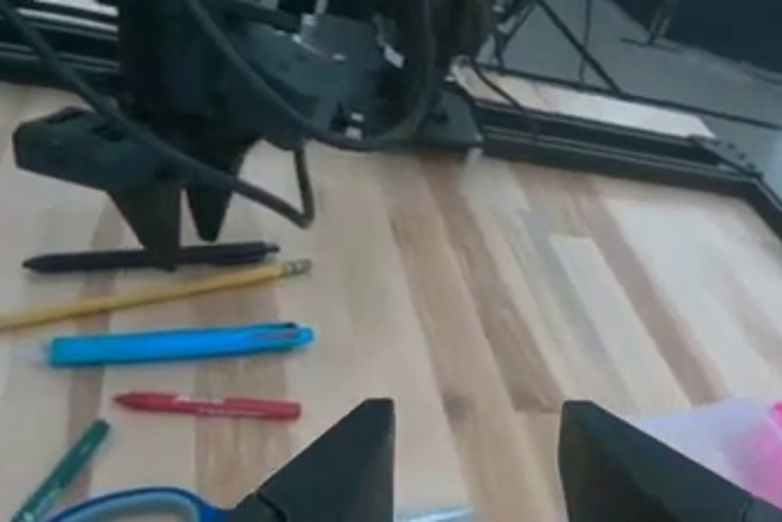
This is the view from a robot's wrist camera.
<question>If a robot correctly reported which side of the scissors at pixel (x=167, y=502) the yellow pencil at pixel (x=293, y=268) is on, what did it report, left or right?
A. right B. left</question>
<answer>A.</answer>
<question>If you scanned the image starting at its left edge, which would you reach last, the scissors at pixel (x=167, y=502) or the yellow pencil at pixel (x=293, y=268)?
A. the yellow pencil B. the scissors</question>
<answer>A.</answer>
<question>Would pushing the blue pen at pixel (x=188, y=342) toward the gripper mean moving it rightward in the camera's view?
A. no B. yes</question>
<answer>B.</answer>
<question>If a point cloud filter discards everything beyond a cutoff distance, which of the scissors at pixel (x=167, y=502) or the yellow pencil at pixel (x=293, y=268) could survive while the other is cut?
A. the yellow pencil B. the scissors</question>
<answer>B.</answer>
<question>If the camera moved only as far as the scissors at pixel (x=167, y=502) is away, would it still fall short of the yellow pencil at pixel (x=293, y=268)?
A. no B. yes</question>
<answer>B.</answer>
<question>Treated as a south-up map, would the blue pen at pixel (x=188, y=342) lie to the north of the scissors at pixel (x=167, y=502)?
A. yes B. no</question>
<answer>B.</answer>
